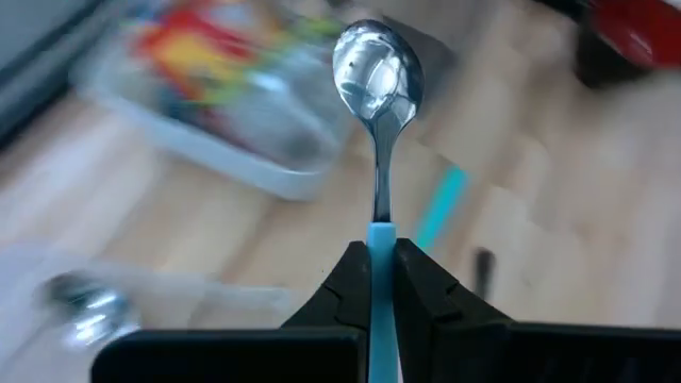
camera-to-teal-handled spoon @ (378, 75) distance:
0.11 m.
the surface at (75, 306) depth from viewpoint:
0.24 m.
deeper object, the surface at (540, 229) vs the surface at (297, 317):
The surface at (540, 229).
